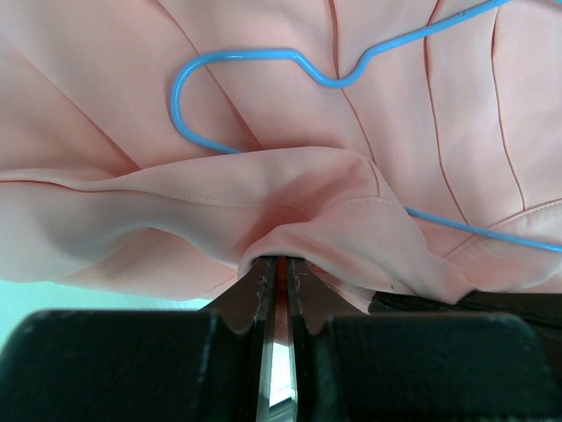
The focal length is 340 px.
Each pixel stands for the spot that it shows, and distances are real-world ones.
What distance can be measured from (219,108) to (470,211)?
0.495 ft

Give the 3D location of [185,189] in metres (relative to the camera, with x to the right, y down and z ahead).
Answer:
(-0.036, -0.008, 0.129)

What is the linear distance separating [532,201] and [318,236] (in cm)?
15.8

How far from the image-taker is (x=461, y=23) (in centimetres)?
15.7

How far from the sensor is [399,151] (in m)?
0.168

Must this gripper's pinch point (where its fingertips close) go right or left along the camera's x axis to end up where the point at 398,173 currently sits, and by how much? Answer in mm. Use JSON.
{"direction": "right", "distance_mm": 61}

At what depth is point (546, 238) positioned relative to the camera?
0.676ft

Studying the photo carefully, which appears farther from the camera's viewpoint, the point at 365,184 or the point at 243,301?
the point at 365,184

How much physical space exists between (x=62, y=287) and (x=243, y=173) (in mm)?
92

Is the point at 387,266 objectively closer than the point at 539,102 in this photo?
Yes

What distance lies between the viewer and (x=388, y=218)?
0.136m

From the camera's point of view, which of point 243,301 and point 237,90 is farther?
point 237,90

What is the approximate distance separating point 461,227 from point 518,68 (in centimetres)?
8.8

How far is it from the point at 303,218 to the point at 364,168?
33 mm

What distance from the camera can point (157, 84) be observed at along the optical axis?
0.127 metres

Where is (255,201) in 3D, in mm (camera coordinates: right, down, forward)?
(-10, -4, 137)

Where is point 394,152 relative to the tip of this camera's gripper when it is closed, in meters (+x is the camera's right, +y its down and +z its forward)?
(0.057, -0.046, 0.018)

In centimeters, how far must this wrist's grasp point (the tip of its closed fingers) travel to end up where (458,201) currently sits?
11.2

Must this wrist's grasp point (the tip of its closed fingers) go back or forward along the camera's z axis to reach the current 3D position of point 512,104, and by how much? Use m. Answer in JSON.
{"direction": "forward", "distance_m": 0.030}

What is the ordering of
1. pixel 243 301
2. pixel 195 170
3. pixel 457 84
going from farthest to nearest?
pixel 457 84 > pixel 195 170 > pixel 243 301

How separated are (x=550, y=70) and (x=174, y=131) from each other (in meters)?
0.194

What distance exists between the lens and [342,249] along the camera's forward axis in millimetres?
127

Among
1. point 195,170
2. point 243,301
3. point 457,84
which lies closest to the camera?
point 243,301

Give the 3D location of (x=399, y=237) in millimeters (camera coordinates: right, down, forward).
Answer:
(47, 11, 137)

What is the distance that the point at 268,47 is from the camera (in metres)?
0.133

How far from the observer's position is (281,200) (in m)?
0.139

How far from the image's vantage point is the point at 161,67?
0.126 metres
